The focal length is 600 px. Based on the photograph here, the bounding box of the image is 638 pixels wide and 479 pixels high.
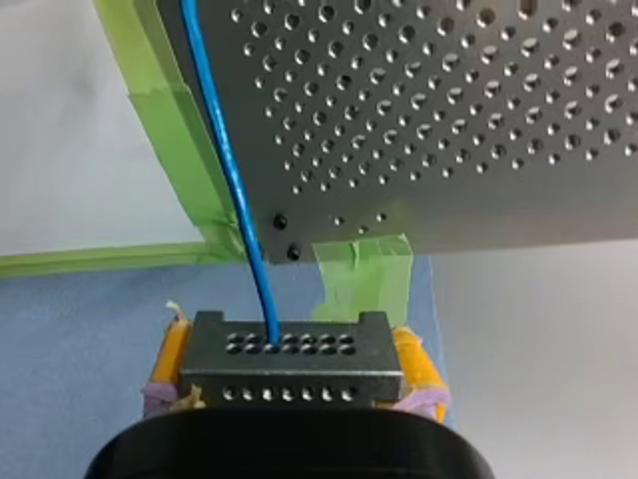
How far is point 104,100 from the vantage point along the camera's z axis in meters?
0.38

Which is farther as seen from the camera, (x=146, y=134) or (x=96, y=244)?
(x=96, y=244)

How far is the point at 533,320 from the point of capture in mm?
604

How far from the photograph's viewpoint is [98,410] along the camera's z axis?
63.1 cm

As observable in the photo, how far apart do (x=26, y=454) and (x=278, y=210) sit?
45.3 centimetres

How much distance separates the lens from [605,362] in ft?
2.01

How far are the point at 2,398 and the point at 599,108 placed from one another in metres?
0.63

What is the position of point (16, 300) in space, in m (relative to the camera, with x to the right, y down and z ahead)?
(-0.311, 0.063, 0.603)

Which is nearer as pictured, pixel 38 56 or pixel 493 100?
pixel 493 100

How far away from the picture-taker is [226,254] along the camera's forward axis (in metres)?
0.47

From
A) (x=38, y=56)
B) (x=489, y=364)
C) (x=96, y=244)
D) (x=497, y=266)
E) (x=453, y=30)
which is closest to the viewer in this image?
(x=453, y=30)

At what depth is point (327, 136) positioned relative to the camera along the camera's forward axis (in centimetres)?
37.8

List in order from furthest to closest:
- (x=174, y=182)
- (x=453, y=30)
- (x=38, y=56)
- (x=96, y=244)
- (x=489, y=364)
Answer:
(x=489, y=364) > (x=96, y=244) > (x=174, y=182) > (x=38, y=56) > (x=453, y=30)

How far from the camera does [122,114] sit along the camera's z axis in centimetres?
38.9

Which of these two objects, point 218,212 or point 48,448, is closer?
point 218,212

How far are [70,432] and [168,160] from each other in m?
0.39

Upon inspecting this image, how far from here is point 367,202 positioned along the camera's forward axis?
1.333 feet

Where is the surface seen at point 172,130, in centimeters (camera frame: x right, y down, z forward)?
(-9.7, -7.2, 39.5)

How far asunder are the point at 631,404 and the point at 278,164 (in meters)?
0.48

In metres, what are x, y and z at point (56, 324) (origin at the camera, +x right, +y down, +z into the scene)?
(-0.272, 0.088, 0.608)

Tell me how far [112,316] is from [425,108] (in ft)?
1.31

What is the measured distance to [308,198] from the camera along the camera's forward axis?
1.355 ft

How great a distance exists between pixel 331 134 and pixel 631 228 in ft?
0.63
